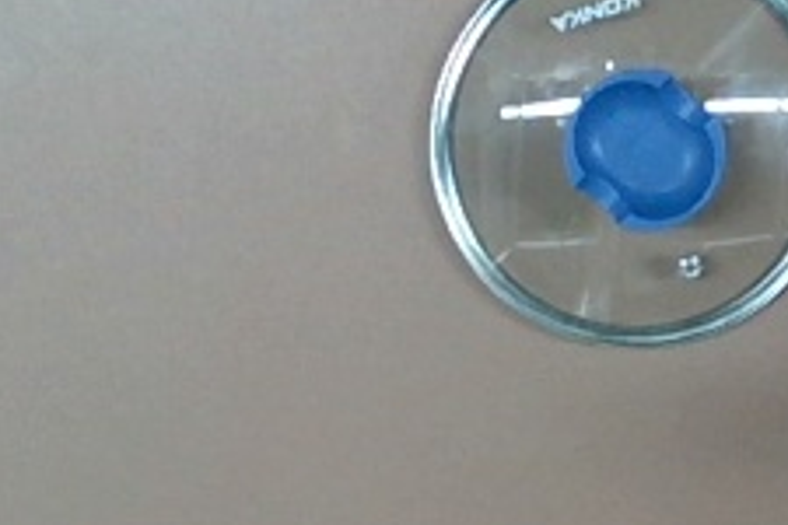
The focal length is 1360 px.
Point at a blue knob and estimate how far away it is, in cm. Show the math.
Position in the image: (646, 148)
Edges: (588, 94), (702, 208)
Size in the image = √((702 − 588)² + (208 − 94)²) = 161 px
Actual size ≈ 6.1 cm
Distance from the camera = focal length × actual size / size in the image = 1360 × 6.1 / 161 = 51.5 cm
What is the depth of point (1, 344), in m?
0.591
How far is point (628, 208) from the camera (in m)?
0.523
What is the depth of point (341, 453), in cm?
59.9
